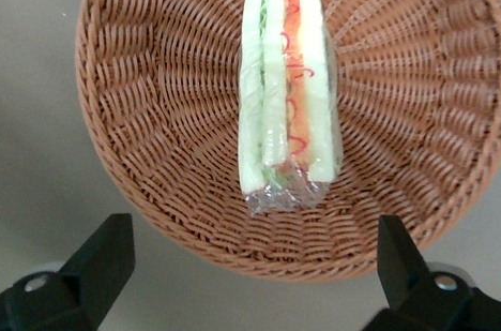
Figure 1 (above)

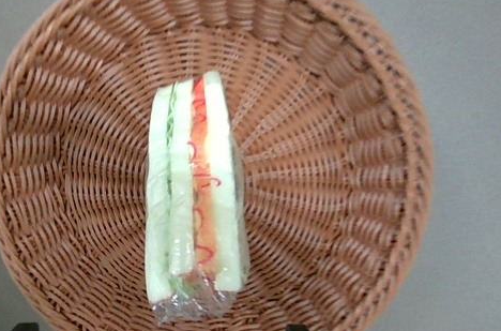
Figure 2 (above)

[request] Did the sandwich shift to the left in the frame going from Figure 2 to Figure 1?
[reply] no
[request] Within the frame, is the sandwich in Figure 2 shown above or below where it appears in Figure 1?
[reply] below
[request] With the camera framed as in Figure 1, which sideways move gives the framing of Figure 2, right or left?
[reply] right
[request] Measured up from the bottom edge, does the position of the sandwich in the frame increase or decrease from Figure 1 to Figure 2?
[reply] decrease
